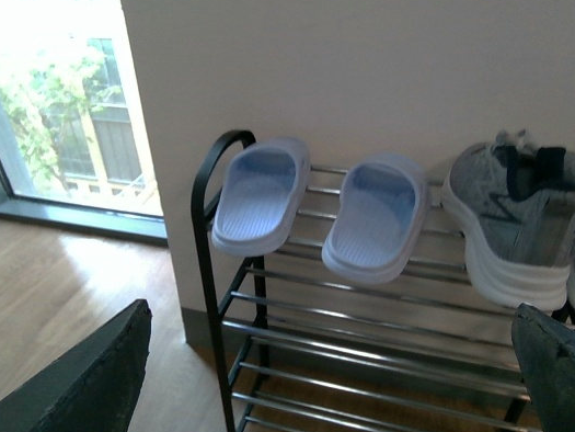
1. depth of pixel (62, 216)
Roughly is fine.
Approx. 156 cm
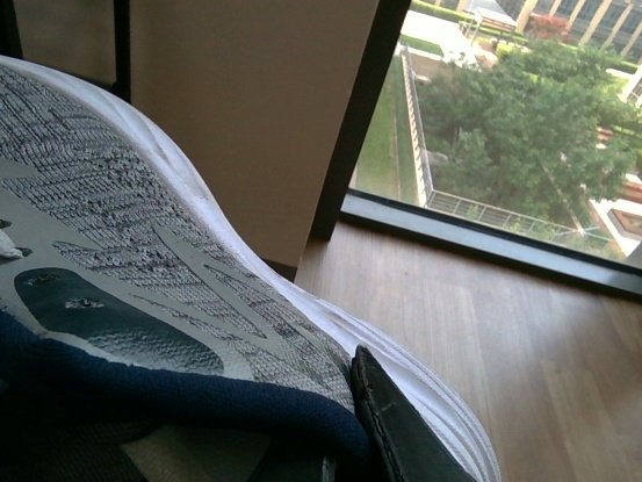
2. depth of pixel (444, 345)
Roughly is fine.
Approx. 88 cm
